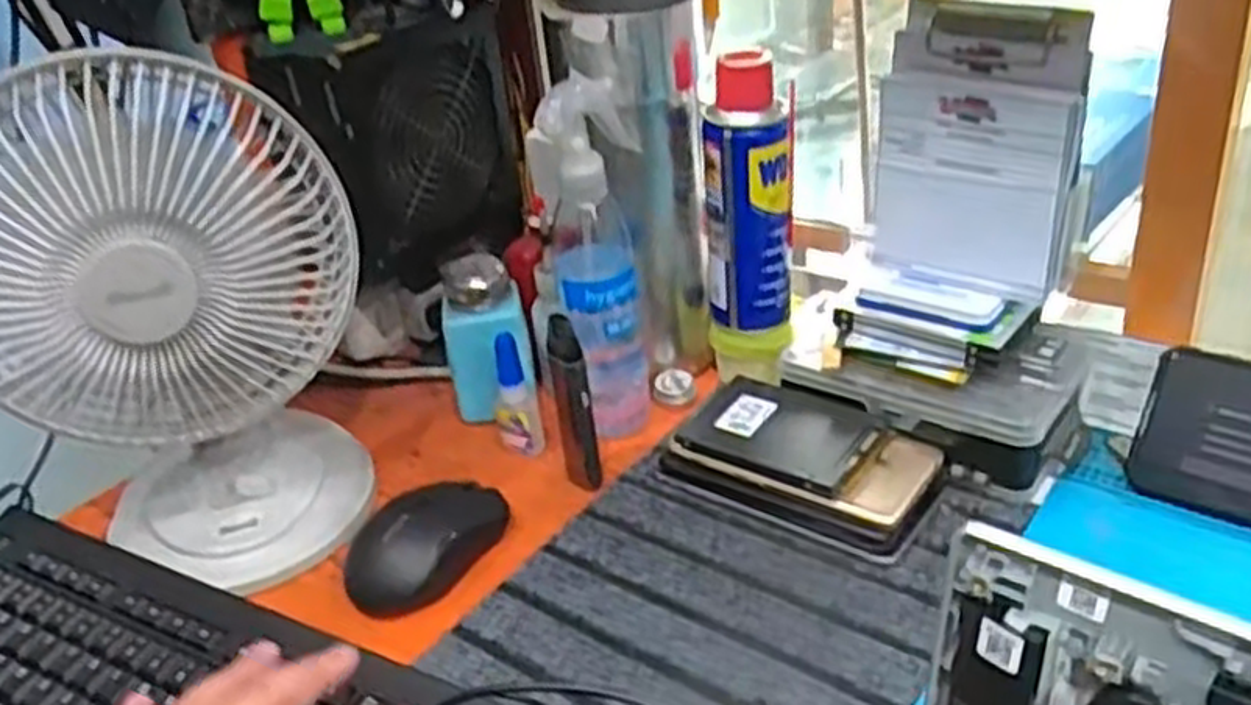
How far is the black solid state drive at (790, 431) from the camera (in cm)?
58.8
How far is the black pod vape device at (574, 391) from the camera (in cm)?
59.7
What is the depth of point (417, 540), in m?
0.557
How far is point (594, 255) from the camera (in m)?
0.604
